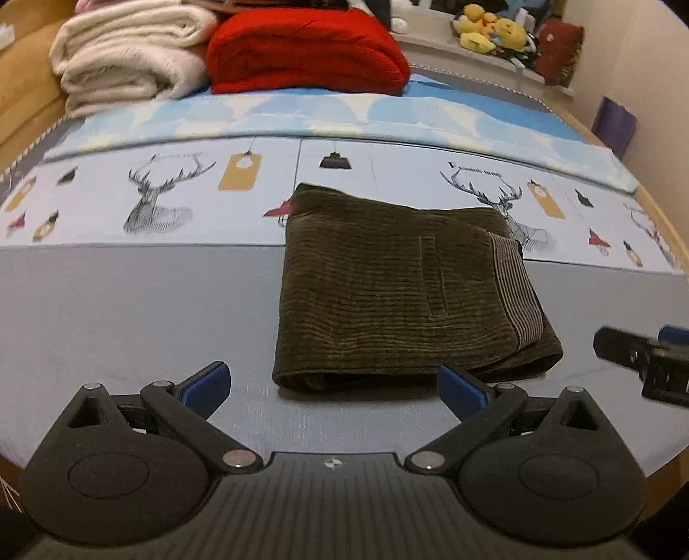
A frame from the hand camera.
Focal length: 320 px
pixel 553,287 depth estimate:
0.41 m
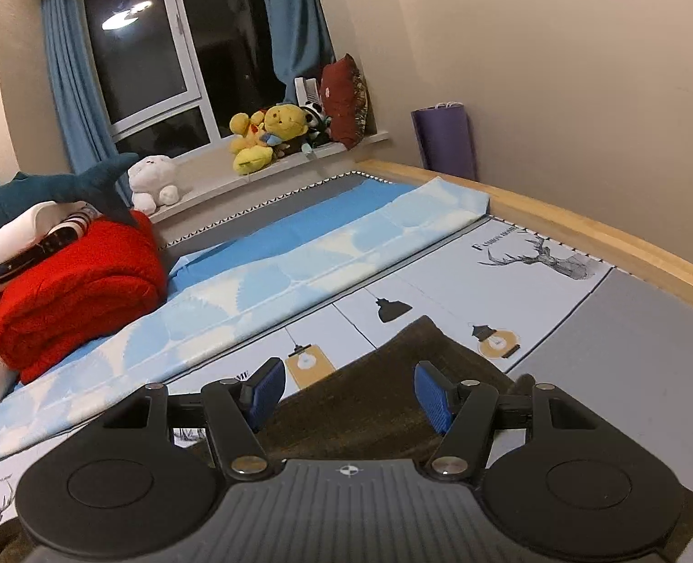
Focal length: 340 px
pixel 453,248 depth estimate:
0.68 m
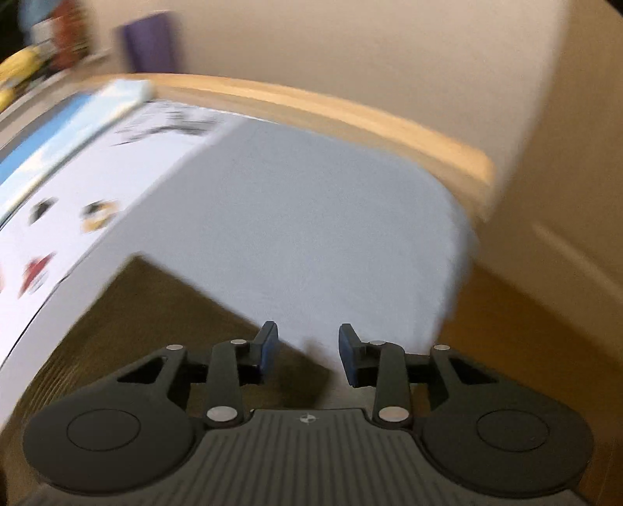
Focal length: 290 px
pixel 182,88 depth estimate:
0.48 m
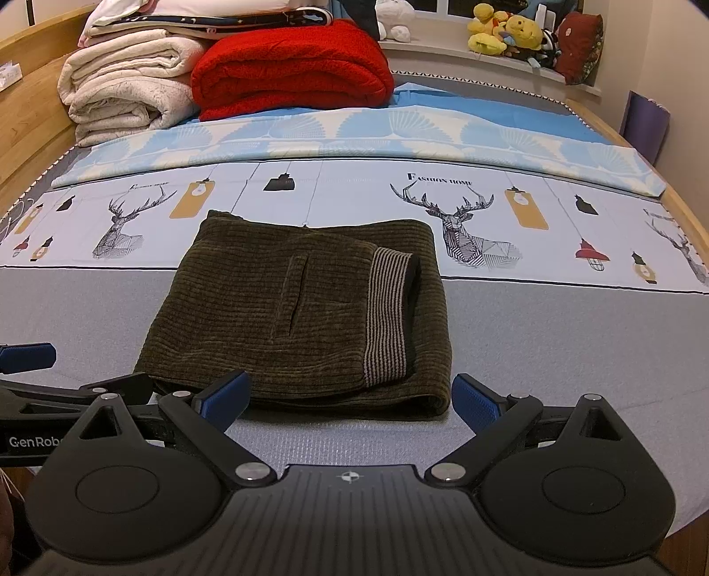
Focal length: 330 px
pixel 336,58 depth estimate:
0.68 m
